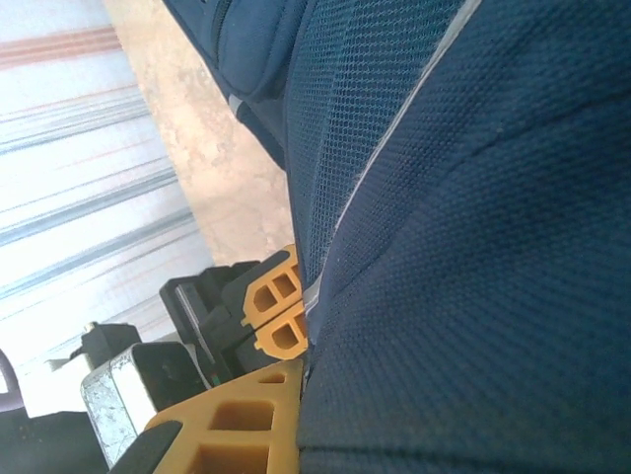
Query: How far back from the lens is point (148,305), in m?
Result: roughly 0.642 m
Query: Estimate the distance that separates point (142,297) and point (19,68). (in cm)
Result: roughly 36.3 cm
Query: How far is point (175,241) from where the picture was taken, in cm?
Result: roughly 65.4 cm
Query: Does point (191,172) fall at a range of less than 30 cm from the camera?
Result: no
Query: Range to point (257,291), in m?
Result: roughly 0.186 m
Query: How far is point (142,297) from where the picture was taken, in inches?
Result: roughly 25.0 in
